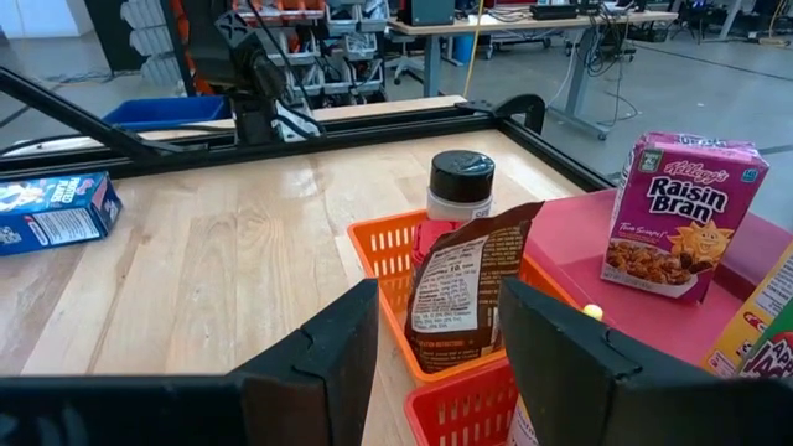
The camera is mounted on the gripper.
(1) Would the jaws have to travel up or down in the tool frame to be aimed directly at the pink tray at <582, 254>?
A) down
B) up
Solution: A
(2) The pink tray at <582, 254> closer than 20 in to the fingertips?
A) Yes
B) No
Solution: A
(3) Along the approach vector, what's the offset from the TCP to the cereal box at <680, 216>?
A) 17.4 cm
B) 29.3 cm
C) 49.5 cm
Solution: A
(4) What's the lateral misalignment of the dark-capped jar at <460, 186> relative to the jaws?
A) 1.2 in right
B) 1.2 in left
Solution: A
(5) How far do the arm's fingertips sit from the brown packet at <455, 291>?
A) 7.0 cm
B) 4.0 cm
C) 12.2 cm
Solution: C
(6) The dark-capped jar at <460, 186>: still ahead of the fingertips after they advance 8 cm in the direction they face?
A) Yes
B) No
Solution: A
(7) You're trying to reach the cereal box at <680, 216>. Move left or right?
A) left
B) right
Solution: B
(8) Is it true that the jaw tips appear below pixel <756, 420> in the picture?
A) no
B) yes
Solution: A
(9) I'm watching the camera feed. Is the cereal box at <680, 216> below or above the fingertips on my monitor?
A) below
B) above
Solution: B
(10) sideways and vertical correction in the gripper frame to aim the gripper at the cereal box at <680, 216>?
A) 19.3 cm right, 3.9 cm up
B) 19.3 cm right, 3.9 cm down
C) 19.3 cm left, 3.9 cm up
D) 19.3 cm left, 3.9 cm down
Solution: B
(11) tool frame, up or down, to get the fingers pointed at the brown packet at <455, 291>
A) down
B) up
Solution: A
